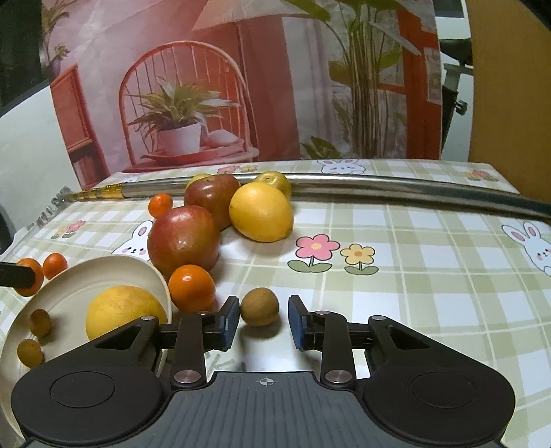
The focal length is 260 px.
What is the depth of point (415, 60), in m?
0.425
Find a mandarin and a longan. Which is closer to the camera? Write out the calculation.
Mandarin: pixel (191, 288), depth: about 17.9 cm
Longan: pixel (259, 307), depth: about 14.1 cm
Depths: 14.1 < 17.9
Answer: longan
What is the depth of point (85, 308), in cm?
20.1
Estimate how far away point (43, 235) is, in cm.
38.2
